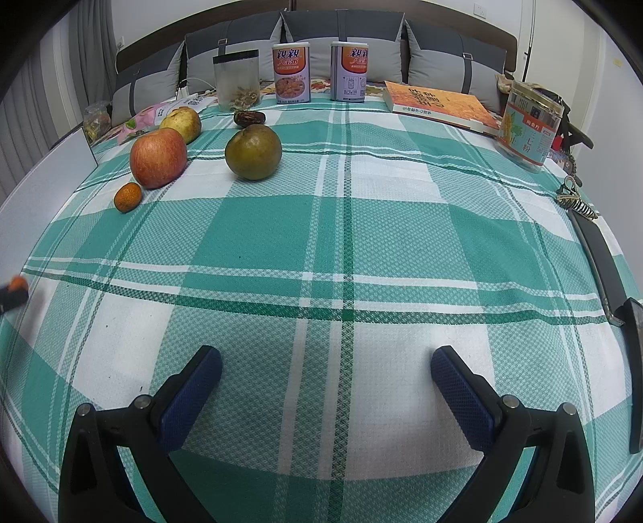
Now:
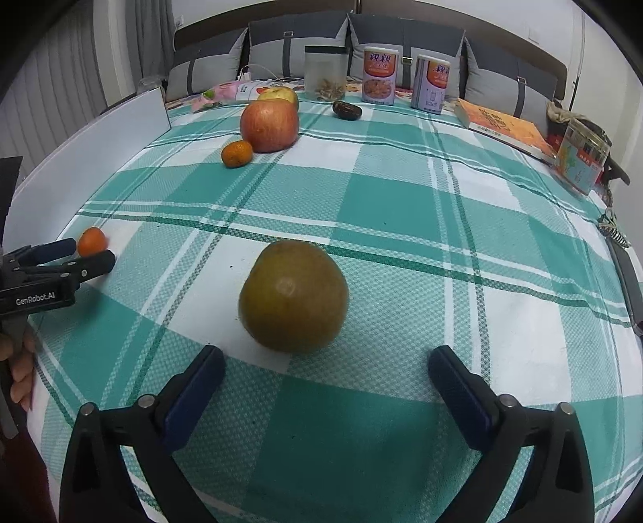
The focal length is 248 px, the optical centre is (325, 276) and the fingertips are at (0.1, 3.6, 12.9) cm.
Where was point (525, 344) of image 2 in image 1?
[414, 399]
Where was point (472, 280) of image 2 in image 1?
[338, 317]
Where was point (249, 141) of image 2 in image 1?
[139, 180]
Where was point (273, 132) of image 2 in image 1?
[154, 168]
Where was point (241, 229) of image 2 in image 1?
[117, 285]
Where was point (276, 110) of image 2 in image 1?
[155, 144]
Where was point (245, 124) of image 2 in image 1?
[132, 165]
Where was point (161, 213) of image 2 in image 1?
[70, 271]
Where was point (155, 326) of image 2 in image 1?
[66, 384]
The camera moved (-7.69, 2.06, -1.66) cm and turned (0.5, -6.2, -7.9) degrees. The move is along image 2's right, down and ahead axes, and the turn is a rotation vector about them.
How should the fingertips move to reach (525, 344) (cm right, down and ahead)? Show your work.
In image 1: (414, 399)
Lens distortion: too large to triangulate
Estimated depth ≈ 10.9 cm
Right of the camera ≈ 12.1 cm
Down from the camera ≈ 4.1 cm
From the fingertips = (right, down, depth) - fingertips = (12.1, 4.1, 10.9) - (0.1, 3.6, 12.9) = (12.0, 0.5, -2.0) cm
Between the fingers? no
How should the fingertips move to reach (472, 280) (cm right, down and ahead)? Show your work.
In image 1: (338, 317)
Lens distortion: too large to triangulate
Estimated depth ≈ 13.8 cm
Right of the camera ≈ 9.4 cm
Down from the camera ≈ 0.3 cm
From the fingertips = (right, down, depth) - fingertips = (9.4, 0.3, 13.8) - (0.1, 3.6, 12.9) = (9.3, -3.3, 0.9) cm
Between the fingers? no
